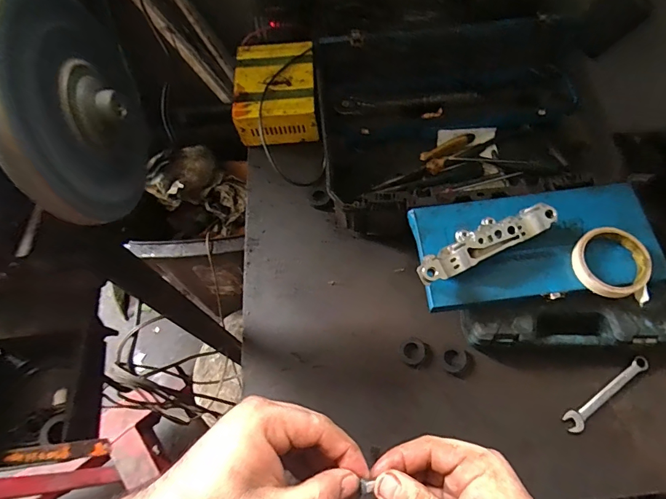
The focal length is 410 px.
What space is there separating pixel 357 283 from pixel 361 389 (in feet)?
0.52

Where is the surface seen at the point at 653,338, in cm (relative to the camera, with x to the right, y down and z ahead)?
(41.4, 11.6, 49.9)

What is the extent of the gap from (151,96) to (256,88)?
16.17 inches

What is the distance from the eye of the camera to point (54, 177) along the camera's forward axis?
26.1cm

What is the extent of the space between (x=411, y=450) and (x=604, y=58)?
1210 millimetres

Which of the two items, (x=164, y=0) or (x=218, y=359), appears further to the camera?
(x=218, y=359)

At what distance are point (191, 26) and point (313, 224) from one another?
683mm

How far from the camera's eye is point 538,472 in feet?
1.72

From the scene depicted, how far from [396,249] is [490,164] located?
0.22 m

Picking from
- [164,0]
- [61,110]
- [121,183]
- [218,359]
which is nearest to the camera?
[61,110]

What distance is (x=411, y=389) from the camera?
1.977ft

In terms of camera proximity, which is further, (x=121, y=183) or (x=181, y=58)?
(x=181, y=58)

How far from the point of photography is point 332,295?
649 mm

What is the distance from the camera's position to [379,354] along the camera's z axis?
62.4 cm

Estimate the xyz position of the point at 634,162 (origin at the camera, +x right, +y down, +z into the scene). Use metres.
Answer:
(0.948, -0.274, 1.221)

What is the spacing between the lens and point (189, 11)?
39.71 inches

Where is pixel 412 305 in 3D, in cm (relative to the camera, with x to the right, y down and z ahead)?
(12.6, 8.7, 63.9)

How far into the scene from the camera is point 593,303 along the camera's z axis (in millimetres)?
529

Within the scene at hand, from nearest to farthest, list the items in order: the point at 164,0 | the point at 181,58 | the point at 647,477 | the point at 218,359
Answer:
the point at 647,477 < the point at 164,0 < the point at 181,58 < the point at 218,359

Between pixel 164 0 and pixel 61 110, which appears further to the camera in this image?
pixel 164 0

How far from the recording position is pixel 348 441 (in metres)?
0.27

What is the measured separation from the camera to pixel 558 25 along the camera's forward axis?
2.284 ft

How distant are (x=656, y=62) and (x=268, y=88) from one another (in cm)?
101.8
